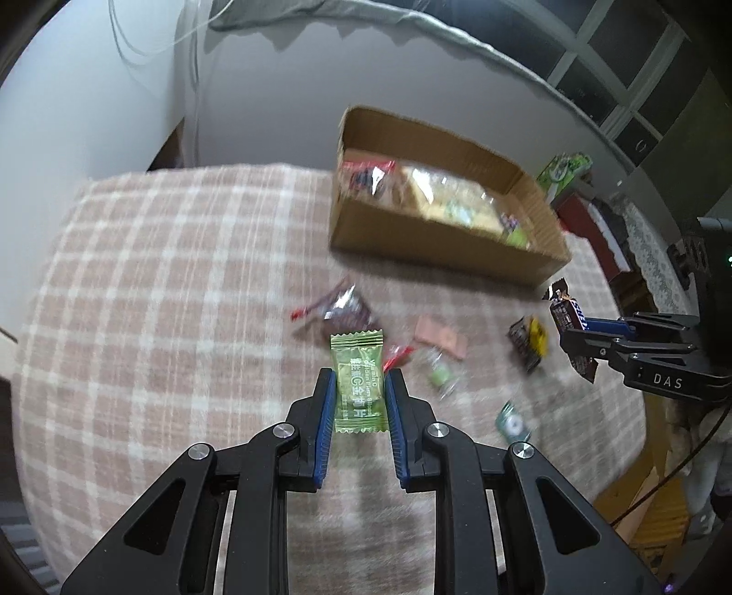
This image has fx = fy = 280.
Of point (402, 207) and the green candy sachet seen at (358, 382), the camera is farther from point (402, 207).
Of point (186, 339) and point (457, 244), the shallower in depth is point (186, 339).
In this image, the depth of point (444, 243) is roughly 22.3 cm.
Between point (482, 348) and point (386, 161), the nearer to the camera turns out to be point (482, 348).
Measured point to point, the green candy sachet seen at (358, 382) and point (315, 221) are 17.2 cm apart.
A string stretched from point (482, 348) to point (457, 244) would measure 9.6 cm.
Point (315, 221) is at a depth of 24.8 cm.
